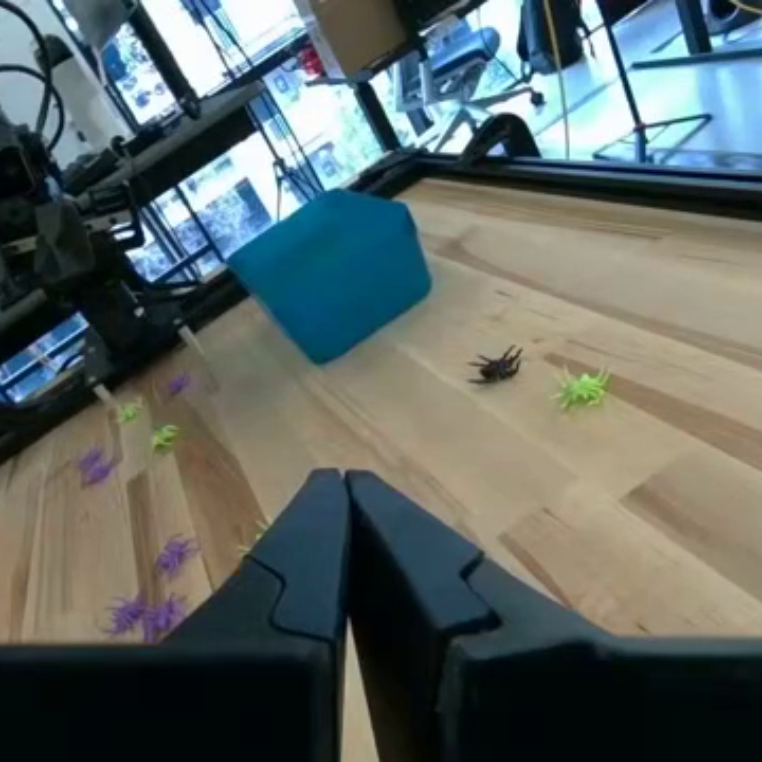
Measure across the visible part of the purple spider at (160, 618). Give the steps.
Real size ≈ 2.7 cm
Opposite edges: (144, 633), (182, 599)
Size in the image = sqrt((182 - 144)^2 + (633 - 599)^2) = 51 px
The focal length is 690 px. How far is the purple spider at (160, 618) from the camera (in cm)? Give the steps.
Depth = focal length * real size / size in the image = 690 * 2.7 / 51 = 36.5 cm
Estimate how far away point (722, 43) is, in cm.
290.5
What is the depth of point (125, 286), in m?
0.73
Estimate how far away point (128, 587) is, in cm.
42.0
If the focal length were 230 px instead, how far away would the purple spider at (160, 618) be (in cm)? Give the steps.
Depth = focal length * real size / size in the image = 230 * 2.7 / 51 = 12.2 cm
